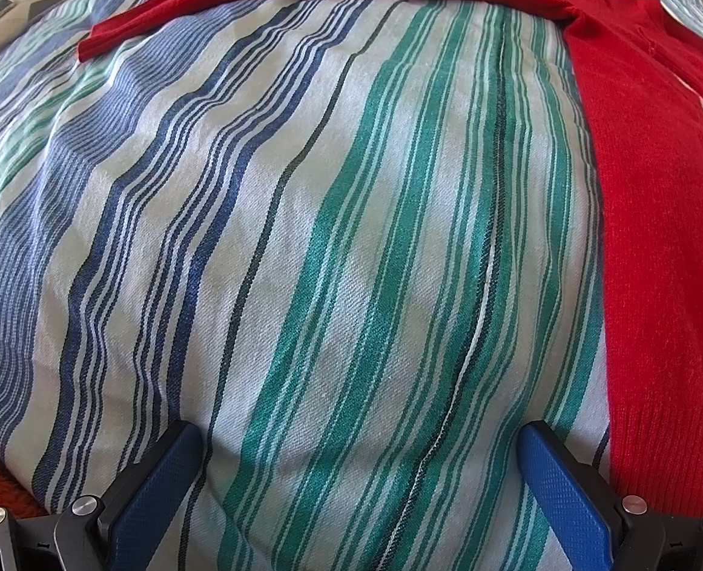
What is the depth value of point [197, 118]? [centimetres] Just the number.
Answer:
12.0
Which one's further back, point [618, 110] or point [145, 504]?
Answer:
point [618, 110]
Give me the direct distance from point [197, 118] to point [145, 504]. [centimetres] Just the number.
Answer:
12.4
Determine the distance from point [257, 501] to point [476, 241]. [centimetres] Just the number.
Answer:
9.0
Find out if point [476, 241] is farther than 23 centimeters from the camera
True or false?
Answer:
False
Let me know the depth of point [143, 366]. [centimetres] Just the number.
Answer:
8.8
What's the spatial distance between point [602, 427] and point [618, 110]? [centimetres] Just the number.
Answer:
14.4
